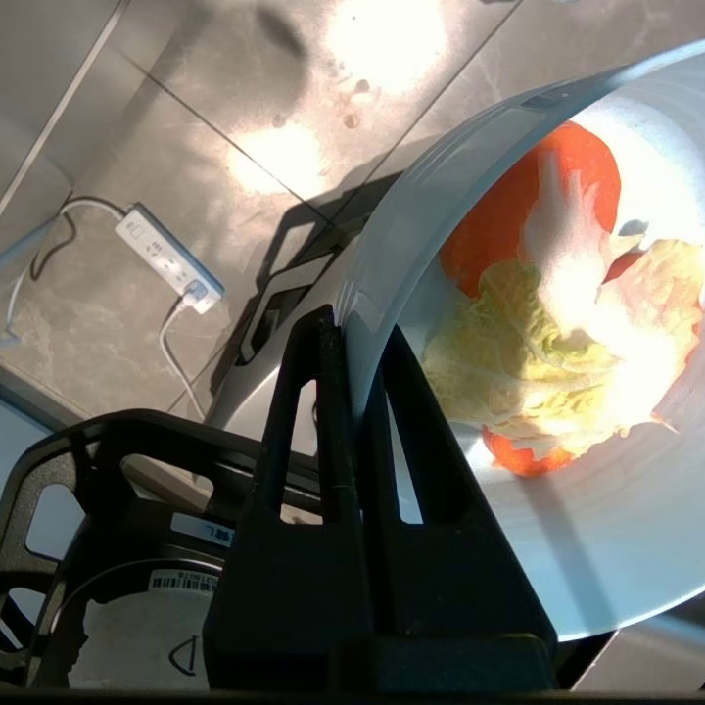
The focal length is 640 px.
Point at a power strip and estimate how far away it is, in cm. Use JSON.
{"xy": [147, 236], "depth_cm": 105.7}
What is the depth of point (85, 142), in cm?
85.4
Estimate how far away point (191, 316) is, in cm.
115.5
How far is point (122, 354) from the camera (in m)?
1.20
